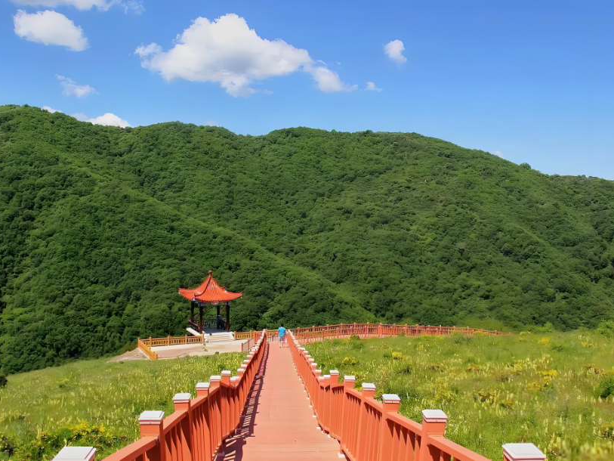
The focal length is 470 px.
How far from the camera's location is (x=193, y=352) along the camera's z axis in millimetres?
24748

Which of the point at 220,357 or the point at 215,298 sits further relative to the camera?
the point at 215,298

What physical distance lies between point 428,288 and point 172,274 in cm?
2312

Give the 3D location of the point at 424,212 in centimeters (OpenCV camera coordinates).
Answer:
(1396, -212, 5630)

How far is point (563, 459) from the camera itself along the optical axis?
6.76ft

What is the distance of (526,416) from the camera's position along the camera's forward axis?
6.80m

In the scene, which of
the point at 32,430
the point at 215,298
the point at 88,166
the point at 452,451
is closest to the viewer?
the point at 452,451

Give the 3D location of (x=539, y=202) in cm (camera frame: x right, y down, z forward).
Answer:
(2890, -343, 5908)

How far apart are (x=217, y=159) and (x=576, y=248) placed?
45566 mm

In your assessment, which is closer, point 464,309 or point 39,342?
point 39,342

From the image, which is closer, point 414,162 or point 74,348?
point 74,348

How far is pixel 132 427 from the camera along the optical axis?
26.4ft

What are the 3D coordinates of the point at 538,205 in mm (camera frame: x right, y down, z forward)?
(28214, -3004, 58056)

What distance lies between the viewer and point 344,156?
71.6 metres

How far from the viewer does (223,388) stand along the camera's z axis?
6.86m

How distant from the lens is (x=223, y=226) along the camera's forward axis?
2113 inches

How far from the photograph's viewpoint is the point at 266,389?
40.8 feet

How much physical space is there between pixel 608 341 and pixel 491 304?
27.0 metres

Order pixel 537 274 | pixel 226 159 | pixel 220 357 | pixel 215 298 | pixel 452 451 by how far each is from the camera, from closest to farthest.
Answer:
1. pixel 452 451
2. pixel 220 357
3. pixel 215 298
4. pixel 537 274
5. pixel 226 159

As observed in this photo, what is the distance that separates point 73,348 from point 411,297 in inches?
1075

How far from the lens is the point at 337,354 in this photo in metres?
16.3

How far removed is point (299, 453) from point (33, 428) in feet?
17.3

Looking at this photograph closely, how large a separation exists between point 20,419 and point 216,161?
189ft
